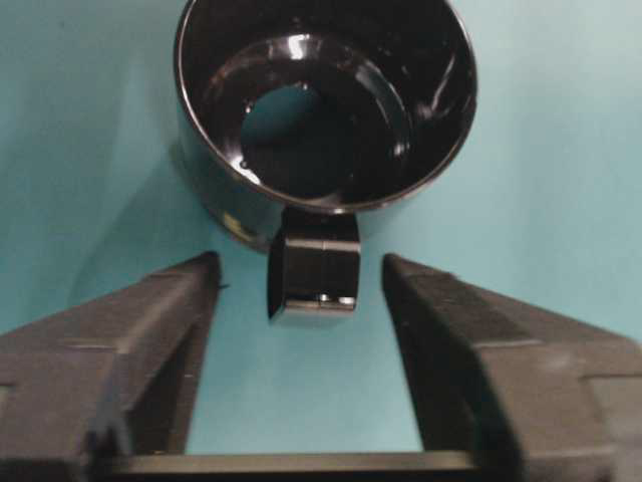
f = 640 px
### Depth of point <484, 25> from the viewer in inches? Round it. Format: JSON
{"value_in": 9}

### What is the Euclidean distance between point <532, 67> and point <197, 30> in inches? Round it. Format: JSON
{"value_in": 5}

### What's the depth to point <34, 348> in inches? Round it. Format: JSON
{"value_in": 4}

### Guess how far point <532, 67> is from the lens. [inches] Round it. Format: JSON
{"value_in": 9}

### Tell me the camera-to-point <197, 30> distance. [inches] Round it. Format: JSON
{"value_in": 6}

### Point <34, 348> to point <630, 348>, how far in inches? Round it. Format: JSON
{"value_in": 3}

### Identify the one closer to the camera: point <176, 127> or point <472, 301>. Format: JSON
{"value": "point <472, 301>"}

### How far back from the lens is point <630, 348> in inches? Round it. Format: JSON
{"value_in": 4}

